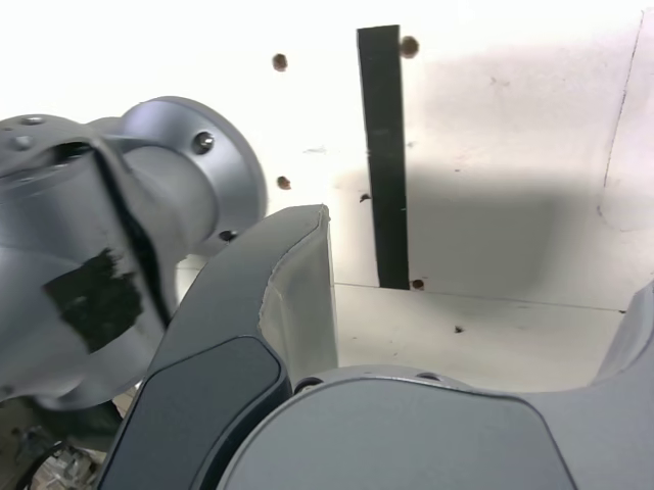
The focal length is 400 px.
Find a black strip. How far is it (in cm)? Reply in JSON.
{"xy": [380, 66], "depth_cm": 18.8}
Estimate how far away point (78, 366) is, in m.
0.16
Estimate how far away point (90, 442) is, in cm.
148.5
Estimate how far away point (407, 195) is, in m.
0.22
